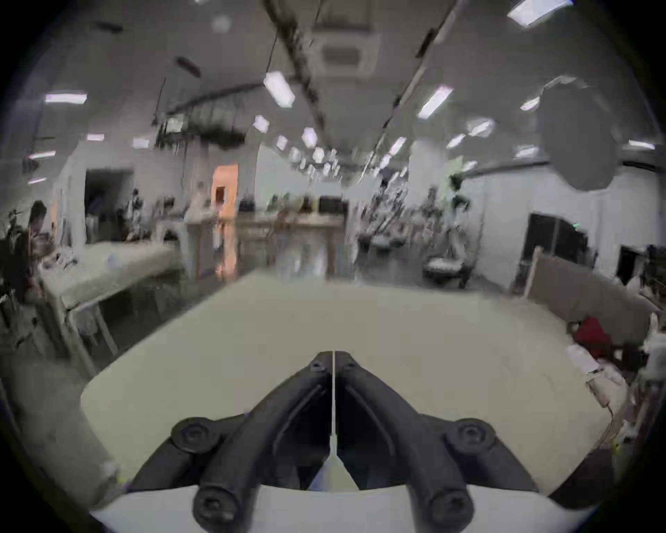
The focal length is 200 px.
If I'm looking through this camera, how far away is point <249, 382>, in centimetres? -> That's 41.8 cm.
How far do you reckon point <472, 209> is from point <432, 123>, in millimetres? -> I'd say 3629 mm.
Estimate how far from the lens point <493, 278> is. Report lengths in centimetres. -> Maybe 251.5 cm.
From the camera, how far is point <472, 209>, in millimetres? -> Around 3035 mm.
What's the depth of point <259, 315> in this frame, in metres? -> Looks like 0.751 m.
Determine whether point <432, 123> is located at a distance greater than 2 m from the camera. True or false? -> True
